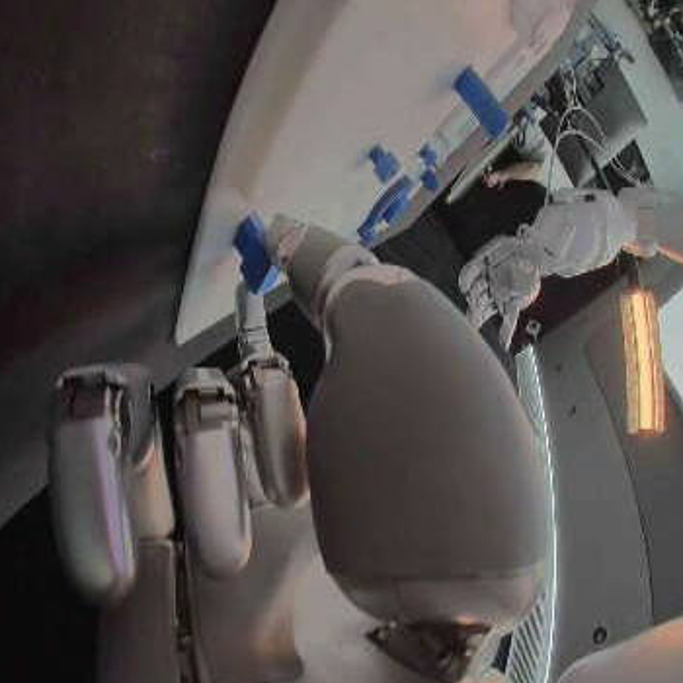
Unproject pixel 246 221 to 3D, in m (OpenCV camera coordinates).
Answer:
(-0.043, -0.045, 0.111)

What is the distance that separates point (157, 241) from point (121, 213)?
23mm

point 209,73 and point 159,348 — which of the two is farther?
point 159,348

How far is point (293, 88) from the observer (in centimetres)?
6.0

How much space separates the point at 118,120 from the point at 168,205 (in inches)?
1.49

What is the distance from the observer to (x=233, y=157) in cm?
7.7

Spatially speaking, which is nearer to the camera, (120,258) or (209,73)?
(209,73)

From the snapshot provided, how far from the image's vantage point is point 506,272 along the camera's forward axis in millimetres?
343

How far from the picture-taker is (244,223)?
111 millimetres

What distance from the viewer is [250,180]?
3.08 inches

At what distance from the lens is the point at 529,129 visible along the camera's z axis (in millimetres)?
1054

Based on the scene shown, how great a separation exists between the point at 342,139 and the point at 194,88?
61 millimetres

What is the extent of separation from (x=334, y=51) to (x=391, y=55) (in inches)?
1.13

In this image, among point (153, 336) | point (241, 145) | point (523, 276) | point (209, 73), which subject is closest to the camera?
point (209, 73)

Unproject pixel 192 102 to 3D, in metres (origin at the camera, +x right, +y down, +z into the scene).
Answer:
(-0.042, -0.057, 0.057)

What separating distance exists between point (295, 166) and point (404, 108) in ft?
0.23

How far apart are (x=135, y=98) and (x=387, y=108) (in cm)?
9.9

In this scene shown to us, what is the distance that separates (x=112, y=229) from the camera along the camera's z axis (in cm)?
6.4

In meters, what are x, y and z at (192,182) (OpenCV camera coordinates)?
(-0.054, -0.048, 0.080)

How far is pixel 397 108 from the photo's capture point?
10.6cm

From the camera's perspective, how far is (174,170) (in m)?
0.07

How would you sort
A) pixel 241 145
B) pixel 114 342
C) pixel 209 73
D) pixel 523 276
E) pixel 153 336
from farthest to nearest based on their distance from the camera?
pixel 523 276 > pixel 153 336 > pixel 114 342 > pixel 241 145 > pixel 209 73

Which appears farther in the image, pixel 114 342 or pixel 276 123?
pixel 114 342
